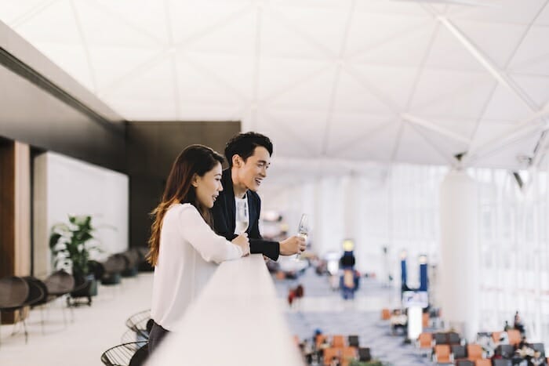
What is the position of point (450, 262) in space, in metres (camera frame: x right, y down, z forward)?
(7.90, 3.59, 26.69)

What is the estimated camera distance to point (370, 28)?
21312mm

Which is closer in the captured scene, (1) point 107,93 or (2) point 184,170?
(2) point 184,170

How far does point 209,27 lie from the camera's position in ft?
69.4

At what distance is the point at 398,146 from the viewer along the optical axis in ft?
91.5

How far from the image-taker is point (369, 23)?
829 inches

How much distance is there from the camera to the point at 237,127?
1952 centimetres

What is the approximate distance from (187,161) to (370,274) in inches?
2009

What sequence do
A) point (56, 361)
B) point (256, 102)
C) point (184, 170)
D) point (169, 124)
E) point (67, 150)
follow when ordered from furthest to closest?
1. point (256, 102)
2. point (169, 124)
3. point (67, 150)
4. point (56, 361)
5. point (184, 170)

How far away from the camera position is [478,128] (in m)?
25.3

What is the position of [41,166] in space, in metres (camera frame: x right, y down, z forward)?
(-5.59, -0.39, 14.25)

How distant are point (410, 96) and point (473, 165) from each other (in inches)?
215

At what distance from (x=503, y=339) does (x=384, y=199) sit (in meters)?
25.3

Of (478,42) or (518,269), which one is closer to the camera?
(478,42)

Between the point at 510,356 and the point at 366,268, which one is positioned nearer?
the point at 510,356

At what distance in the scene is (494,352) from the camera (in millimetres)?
22469

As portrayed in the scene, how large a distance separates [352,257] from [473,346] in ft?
48.4

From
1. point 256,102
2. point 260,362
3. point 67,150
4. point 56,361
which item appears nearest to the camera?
point 260,362

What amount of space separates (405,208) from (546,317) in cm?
1844

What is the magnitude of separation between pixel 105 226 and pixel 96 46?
6755 mm

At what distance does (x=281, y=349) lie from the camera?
1689mm

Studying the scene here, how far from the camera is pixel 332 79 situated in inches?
933

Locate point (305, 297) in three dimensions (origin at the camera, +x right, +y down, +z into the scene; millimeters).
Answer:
(2188, 8089, 42000)
